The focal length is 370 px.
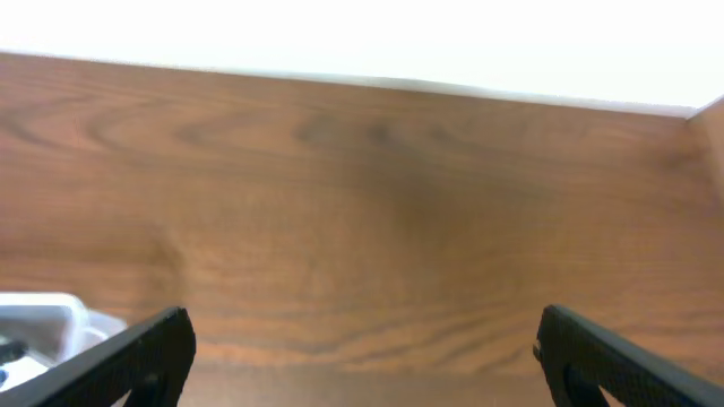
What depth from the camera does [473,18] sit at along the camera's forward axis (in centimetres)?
37.2

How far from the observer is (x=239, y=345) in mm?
355

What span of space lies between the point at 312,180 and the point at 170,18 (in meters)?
0.228

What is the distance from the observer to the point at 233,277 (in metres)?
0.380

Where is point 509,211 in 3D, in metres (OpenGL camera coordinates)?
(0.183, -0.012, -0.444)

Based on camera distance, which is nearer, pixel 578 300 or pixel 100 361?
pixel 100 361

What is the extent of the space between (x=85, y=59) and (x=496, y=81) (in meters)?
0.522

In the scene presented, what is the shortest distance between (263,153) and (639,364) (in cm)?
41.9

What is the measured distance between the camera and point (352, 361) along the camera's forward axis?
1.182 ft

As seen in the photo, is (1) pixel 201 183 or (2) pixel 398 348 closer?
(2) pixel 398 348

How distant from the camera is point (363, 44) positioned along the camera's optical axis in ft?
1.337

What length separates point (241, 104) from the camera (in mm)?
461

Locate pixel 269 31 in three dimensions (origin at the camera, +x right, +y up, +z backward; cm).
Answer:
(-9.6, 18.5, -39.5)

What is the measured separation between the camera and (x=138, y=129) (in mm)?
433

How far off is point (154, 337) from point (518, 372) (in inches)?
15.26

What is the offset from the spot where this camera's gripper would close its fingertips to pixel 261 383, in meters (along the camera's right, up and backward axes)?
(-0.091, -0.137, -0.249)

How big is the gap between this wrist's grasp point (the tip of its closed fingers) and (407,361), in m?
0.302

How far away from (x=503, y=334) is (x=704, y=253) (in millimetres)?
292

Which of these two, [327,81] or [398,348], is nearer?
[398,348]

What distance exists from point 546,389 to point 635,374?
0.373m

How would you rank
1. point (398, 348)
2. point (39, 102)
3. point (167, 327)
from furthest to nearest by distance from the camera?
point (39, 102), point (398, 348), point (167, 327)

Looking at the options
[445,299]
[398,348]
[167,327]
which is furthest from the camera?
[445,299]

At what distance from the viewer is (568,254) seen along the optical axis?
1.409 ft

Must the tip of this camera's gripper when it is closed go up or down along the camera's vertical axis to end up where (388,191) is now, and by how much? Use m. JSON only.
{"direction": "up", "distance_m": 0.047}

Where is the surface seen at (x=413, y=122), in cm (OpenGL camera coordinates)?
(7.1, 10.3, -47.9)

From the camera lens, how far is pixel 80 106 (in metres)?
0.436

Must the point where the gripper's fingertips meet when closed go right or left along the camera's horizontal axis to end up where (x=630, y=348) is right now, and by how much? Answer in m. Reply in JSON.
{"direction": "right", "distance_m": 0.051}
